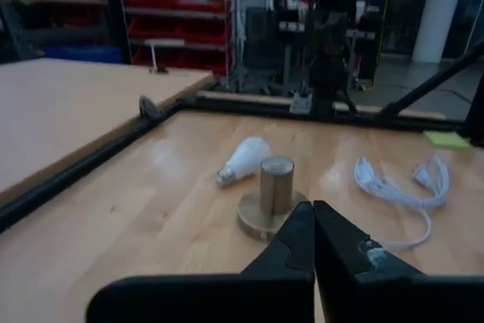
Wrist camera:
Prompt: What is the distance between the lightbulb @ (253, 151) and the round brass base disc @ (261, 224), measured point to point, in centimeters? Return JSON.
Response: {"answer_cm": 14.4}

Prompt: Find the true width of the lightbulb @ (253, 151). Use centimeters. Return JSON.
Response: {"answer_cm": 4.2}

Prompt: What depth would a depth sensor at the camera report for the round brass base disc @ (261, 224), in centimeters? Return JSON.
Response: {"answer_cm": 35.0}

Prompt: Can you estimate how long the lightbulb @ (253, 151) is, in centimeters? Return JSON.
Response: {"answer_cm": 10.0}

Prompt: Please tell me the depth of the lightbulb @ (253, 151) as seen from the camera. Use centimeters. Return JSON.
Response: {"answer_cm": 45.7}

